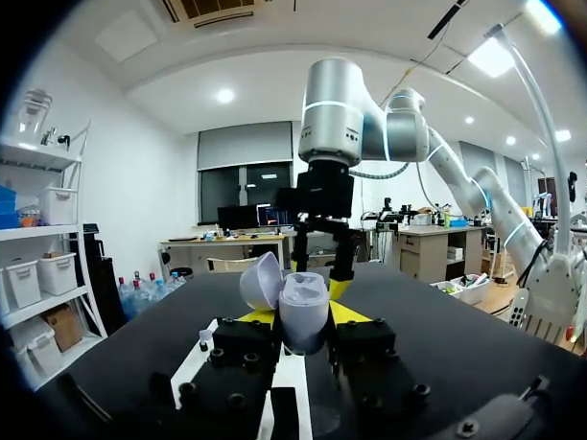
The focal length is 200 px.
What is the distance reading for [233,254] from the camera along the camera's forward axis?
8.602ft

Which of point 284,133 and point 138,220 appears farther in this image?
point 284,133

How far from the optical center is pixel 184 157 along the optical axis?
2.88m

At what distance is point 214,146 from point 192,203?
97.2cm

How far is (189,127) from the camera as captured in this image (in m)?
2.66

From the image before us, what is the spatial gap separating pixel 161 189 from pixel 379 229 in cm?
289.1

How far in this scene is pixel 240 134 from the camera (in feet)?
9.49

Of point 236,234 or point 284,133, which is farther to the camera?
point 284,133

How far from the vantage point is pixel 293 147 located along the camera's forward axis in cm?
285.3

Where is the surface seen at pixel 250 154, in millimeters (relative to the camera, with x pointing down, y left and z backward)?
(-979, 645, -2883)

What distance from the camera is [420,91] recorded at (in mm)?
1751

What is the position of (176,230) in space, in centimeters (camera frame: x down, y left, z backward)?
(14.7, 177.6, -271.1)

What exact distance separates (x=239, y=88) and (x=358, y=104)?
2325 mm

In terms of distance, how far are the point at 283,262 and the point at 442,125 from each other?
3.31 m

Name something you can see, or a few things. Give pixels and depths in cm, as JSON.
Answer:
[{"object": "case lid", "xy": [259, 283], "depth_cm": 9.8}, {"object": "lavender earbud case", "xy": [302, 304], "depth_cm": 9.2}]

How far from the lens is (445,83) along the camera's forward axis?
1.45 metres

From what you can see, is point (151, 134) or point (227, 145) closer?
point (151, 134)

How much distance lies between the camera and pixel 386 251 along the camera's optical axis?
2208 millimetres
